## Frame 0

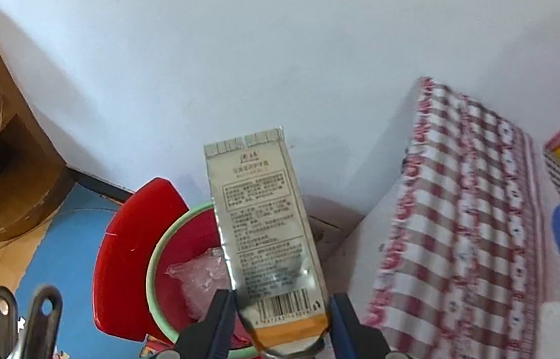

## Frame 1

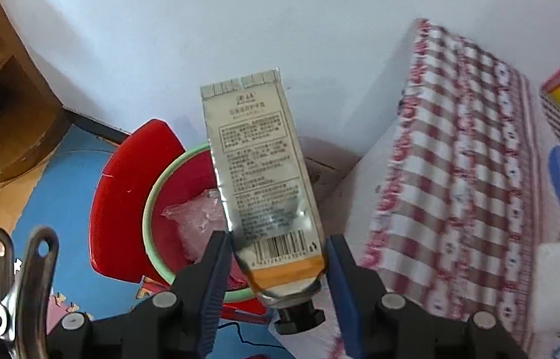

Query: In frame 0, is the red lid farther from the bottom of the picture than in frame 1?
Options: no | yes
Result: no
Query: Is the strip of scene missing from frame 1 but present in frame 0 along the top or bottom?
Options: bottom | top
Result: top
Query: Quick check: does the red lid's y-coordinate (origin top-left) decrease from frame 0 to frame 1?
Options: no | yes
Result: yes
